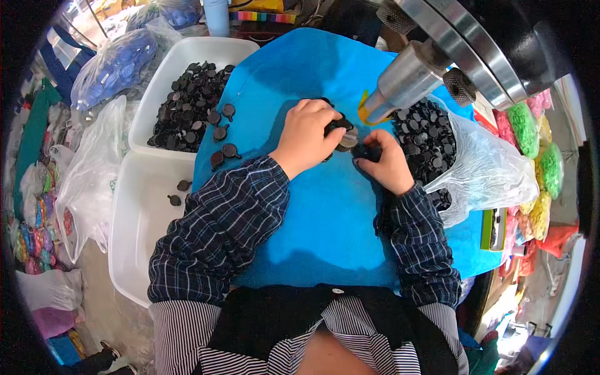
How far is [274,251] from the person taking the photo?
0.956ft

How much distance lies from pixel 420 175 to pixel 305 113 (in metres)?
0.263

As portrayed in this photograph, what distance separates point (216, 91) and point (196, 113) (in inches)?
3.33

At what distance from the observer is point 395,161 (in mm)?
281

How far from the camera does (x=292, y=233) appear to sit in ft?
0.990

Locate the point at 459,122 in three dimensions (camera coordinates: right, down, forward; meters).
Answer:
(0.380, -0.159, 0.311)

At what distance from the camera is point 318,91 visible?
0.338 meters

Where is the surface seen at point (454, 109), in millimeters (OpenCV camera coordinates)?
(492, -255, 413)

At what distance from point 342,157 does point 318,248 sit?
0.164 m

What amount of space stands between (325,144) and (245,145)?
0.463 feet

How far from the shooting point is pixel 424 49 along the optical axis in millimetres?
104

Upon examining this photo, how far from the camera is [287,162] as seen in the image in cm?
26.0

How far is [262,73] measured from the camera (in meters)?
0.321

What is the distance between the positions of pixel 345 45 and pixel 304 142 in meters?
0.249

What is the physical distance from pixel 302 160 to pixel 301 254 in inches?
5.87

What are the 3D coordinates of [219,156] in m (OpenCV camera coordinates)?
(-0.133, -0.056, 0.303)

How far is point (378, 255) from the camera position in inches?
12.45

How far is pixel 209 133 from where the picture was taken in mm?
312
